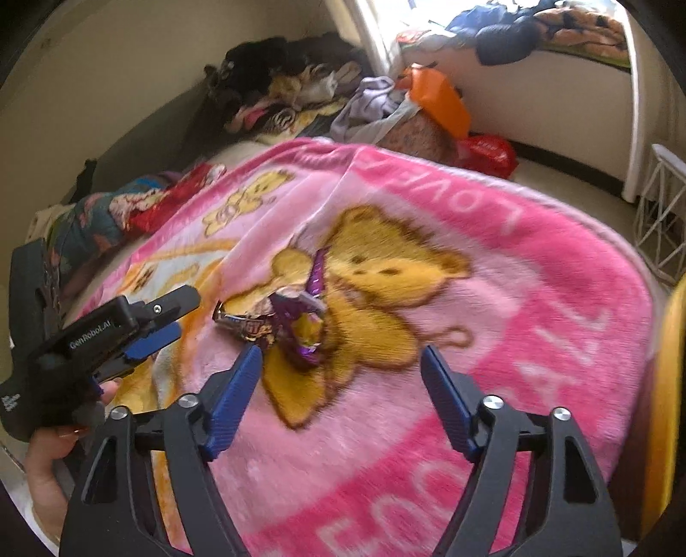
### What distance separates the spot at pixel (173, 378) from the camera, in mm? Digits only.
201

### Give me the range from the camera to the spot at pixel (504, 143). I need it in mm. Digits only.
1044

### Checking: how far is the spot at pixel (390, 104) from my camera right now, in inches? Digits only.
42.9

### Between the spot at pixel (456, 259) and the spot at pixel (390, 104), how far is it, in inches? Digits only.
49.2

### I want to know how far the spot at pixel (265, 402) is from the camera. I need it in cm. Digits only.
16.8

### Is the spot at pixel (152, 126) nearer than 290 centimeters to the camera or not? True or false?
true

